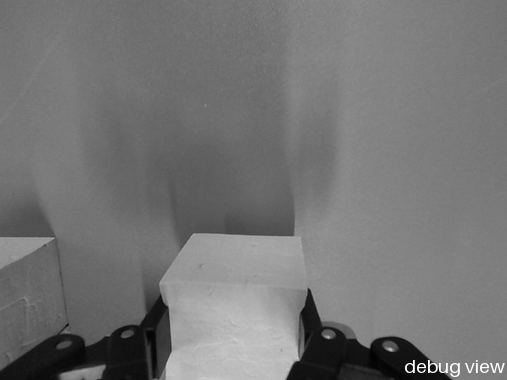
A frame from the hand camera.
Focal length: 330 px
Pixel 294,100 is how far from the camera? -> About 18.3 centimeters from the camera.
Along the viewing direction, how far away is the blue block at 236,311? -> Looks like 13.4 centimeters.
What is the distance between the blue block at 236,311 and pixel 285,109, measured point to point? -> ~11.0 centimeters
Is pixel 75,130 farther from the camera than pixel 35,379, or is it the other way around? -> Pixel 75,130 is further away.
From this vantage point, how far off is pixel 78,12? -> It's roughly 17.6 centimeters from the lens.
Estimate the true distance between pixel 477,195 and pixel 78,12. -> 24.8 centimeters
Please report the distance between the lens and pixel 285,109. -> Pixel 285,109 sits about 18.4 centimeters away.
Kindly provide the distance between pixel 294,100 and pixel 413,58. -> Estimated: 6.8 centimeters.
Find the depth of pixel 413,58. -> About 17.8 centimeters.
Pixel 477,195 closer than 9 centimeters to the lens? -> No.
